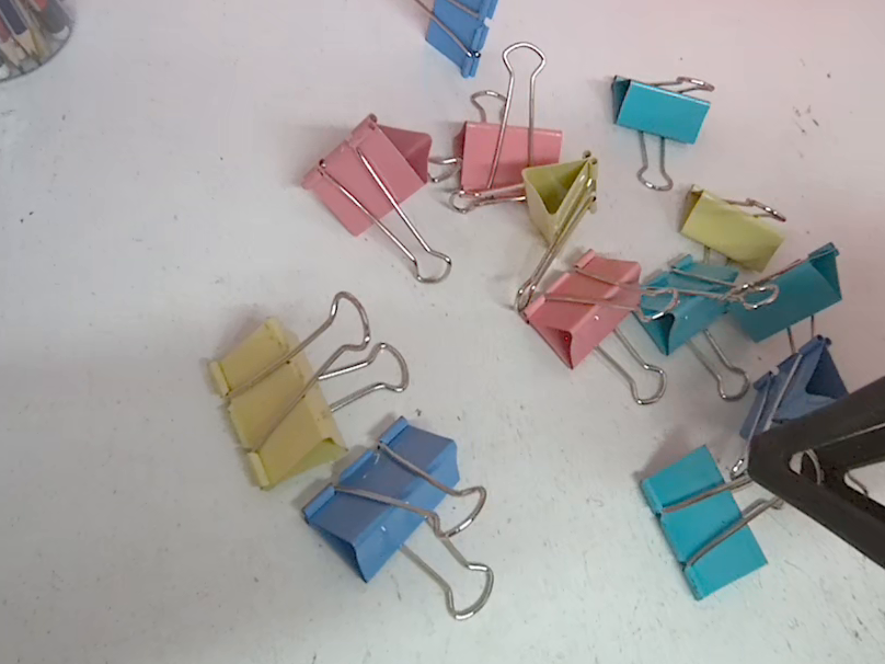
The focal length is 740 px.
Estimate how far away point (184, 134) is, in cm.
32.8
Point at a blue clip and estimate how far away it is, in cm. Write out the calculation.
Location: (807, 285)
Opposite edges: (738, 323), (837, 271)
Span in the image = sqrt((837 - 738)^2 + (323 - 271)^2) = 112 px
Actual span ≈ 5.2 cm
Depth = focal length * actual span / span in the image = 740 * 5.2 / 112 = 34.4 cm
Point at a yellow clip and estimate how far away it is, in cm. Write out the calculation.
Location: (734, 230)
Opposite edges: (686, 202), (778, 248)
Span in the image = sqrt((778 - 686)^2 + (248 - 202)^2) = 103 px
Actual span ≈ 5.5 cm
Depth = focal length * actual span / span in the image = 740 * 5.5 / 103 = 39.5 cm
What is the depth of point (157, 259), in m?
0.30
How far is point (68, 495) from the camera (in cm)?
24.7
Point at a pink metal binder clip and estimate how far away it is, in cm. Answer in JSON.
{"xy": [361, 180], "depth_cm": 31.1}
